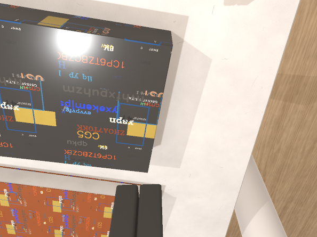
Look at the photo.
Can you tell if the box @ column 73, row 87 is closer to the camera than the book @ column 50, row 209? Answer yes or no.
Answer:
Yes
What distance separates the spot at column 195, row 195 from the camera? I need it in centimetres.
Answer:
I'd estimate 39.6 centimetres.
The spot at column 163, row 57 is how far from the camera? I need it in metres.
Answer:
Close to 0.225 metres.
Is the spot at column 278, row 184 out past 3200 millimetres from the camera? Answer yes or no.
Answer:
No
